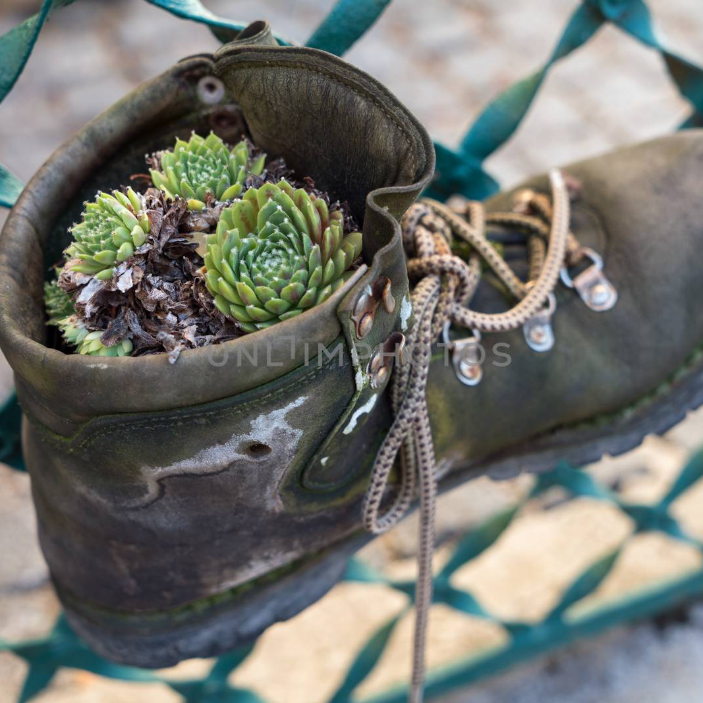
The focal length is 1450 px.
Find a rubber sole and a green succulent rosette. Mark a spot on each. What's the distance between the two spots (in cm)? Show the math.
Rubber sole: pixel (539, 454), depth ~ 53.0 cm
Green succulent rosette: pixel (276, 254), depth ~ 39.5 cm
Gap in the image plane ~ 10.9 cm
Depth gap = 53.0 - 39.5 = 13.5 cm
Total distance = sqrt(gap in the image plane**2 + depth gap**2) = sqrt(10.9**2 + 13.5**2) = 17.4 cm
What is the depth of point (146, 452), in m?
0.404
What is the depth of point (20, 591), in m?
0.694
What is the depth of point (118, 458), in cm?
40.8
